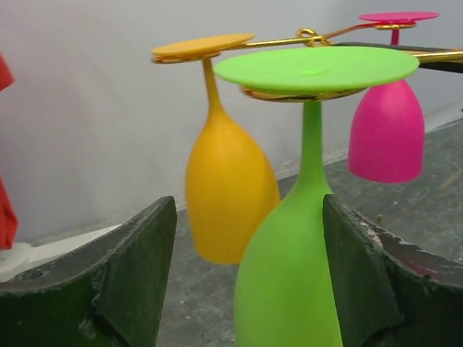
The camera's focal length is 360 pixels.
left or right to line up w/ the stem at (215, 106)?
left

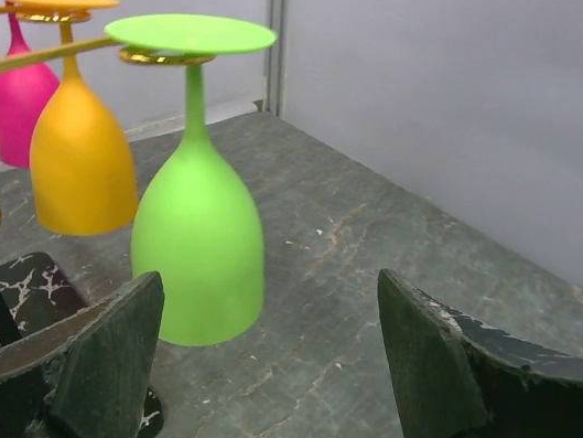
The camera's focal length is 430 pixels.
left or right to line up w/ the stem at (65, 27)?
left

